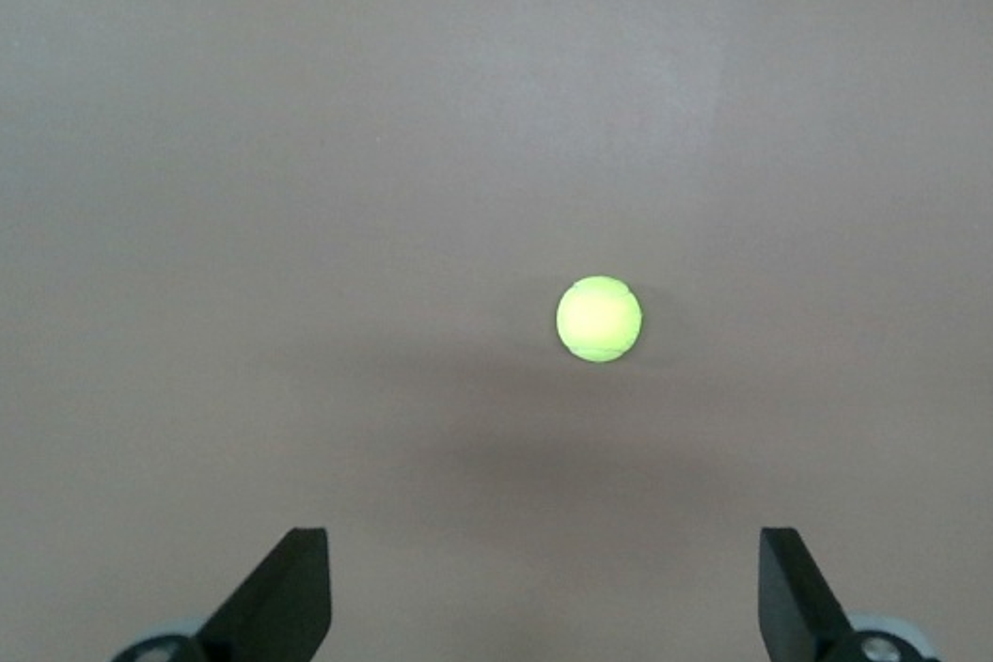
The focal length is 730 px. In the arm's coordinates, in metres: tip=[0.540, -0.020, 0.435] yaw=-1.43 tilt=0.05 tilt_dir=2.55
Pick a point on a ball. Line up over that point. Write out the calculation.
Ball: pixel (600, 318)
Where the gripper would land: (596, 280)
Gap right in the picture ≈ 0.002 m
Gap up in the picture ≈ -0.027 m
Picture right, in the arm's axes = (cos(yaw), sin(yaw)) = (cos(-1.43), sin(-1.43)) = (0.140, -0.990)
Picture up, in the arm's axes = (-sin(yaw), cos(yaw)) = (0.990, 0.140)
Move = gap right * picture right + gap up * picture up = 0.002 * (0.140, -0.990) + (-0.027) * (0.990, 0.140) = (-0.026, -0.006) m
Target = tip + move = (0.540, -0.020) + (-0.026, -0.006) = (0.514, -0.026) m
Length of the move = sqrt((-0.026)^2 + (-0.006)^2) = 0.027 m
Lined up before moving (within 0.02 m)? 0.027 >= 0.02, so no
